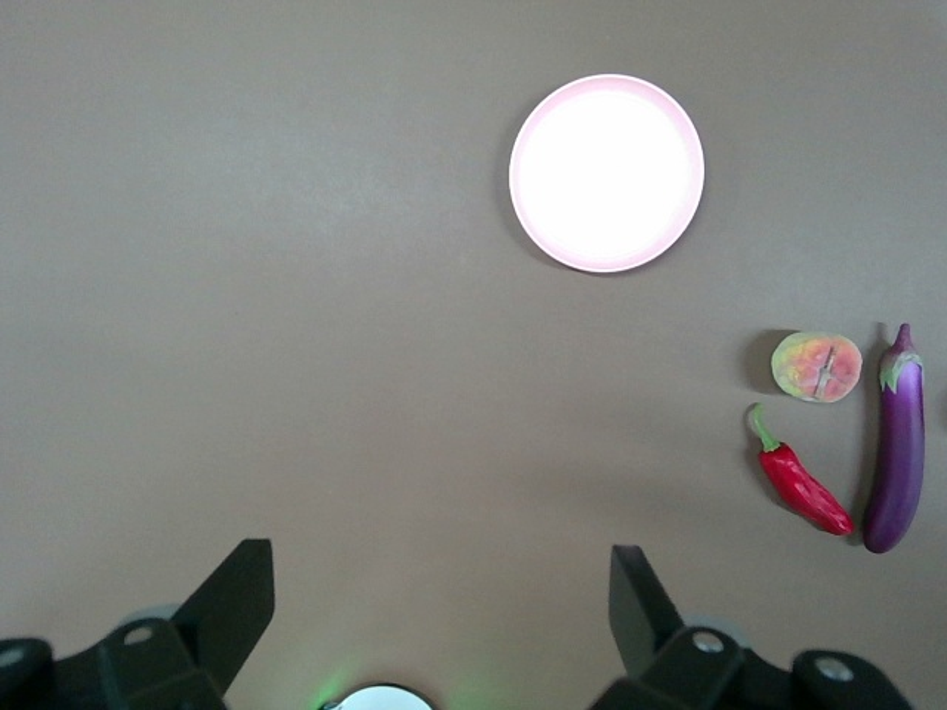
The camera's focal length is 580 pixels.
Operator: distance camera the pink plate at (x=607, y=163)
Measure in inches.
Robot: Roughly 24 in from the viewpoint.
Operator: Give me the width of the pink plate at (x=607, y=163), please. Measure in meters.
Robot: Around 0.20 m across.
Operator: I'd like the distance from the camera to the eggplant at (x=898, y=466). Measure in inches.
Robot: The eggplant at (x=898, y=466) sits about 24 in away.
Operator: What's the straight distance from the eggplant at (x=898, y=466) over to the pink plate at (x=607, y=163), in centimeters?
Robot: It's about 44 cm.
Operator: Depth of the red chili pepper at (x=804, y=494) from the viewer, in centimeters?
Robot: About 61 cm from the camera.
